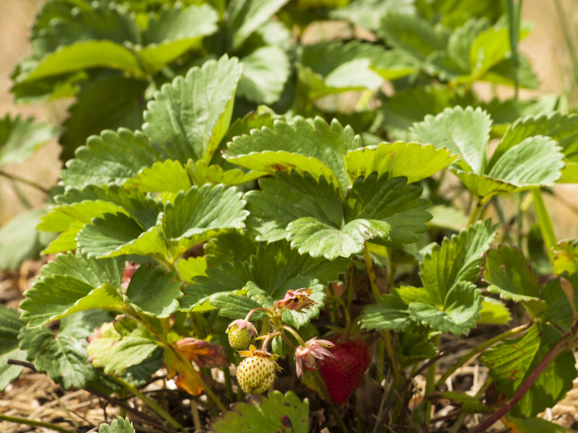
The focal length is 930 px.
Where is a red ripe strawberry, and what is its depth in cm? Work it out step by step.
Pixel: (345, 369)
Edges: (332, 401), (357, 340)
Apparent size = √((357 - 332)² + (401 - 340)²) = 66 px
True size ≈ 3.1 cm
Distance from the camera = focal length · true size / apparent size = 930 · 3.1 / 66 = 43.7 cm
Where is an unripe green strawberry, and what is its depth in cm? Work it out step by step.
Pixel: (257, 371)
Edges: (248, 393), (264, 351)
Apparent size = √((264 - 248)² + (393 - 351)²) = 45 px
True size ≈ 1.8 cm
Distance from the camera = focal length · true size / apparent size = 930 · 1.8 / 45 = 37.2 cm
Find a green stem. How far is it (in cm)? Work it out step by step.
Pixel: (478, 351)
Edges: (435, 383), (527, 324)
Apparent size = √((527 - 435)² + (383 - 324)²) = 109 px
True size ≈ 5.4 cm
Distance from the camera = focal length · true size / apparent size = 930 · 5.4 / 109 = 46.1 cm
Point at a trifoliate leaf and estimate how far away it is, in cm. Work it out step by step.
Pixel: (302, 142)
Edges: (235, 138), (359, 146)
Apparent size = √((359 - 235)² + (146 - 138)²) = 124 px
True size ≈ 5.8 cm
Distance from the camera = focal length · true size / apparent size = 930 · 5.8 / 124 = 43.5 cm
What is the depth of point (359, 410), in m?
0.479
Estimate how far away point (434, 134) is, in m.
0.477
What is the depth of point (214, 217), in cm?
43.1
